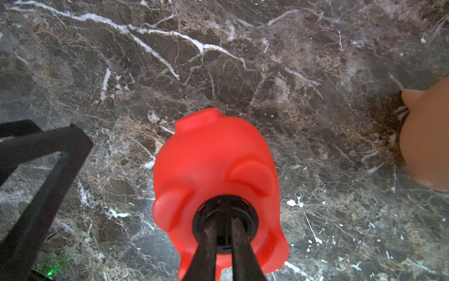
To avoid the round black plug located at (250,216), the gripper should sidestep left.
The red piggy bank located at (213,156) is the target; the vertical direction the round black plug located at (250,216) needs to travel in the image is up.
